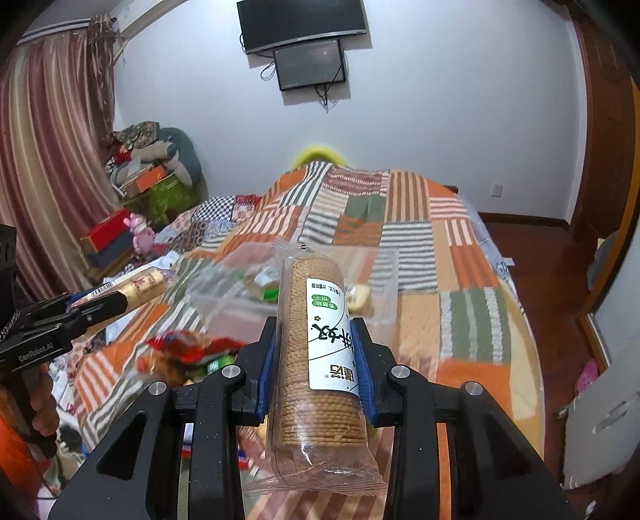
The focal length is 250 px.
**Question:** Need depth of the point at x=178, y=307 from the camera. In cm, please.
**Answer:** Looking through the camera, the point at x=178, y=307 is about 37.9 cm away.

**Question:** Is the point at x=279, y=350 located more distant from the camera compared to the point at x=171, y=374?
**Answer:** no

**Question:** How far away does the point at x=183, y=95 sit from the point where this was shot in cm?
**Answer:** The point at x=183, y=95 sits 128.4 cm from the camera.

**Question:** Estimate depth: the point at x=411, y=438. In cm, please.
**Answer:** As far as I can tell, the point at x=411, y=438 is 4.9 cm from the camera.

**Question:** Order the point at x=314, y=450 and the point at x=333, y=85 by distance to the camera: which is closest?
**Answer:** For the point at x=314, y=450 versus the point at x=333, y=85, closer to the camera is the point at x=314, y=450.

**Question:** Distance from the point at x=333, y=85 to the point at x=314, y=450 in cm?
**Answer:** The point at x=314, y=450 and the point at x=333, y=85 are 157.5 cm apart.

